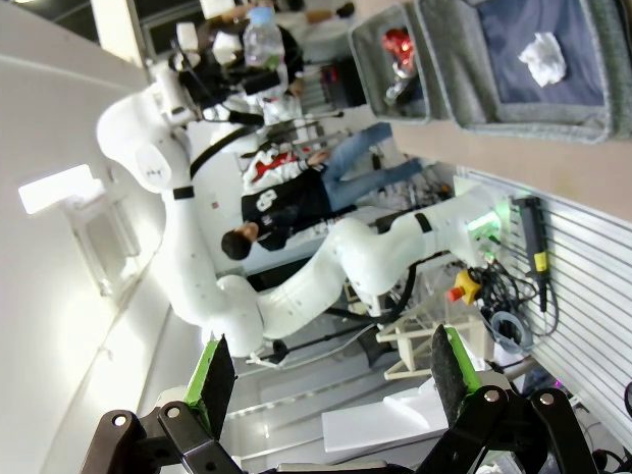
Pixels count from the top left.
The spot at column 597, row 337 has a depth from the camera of 56.4 centimetres.
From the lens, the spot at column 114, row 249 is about 297.6 centimetres away.
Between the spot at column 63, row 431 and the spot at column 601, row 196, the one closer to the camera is the spot at column 601, row 196.
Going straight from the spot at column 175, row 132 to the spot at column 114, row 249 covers 286.5 centimetres.
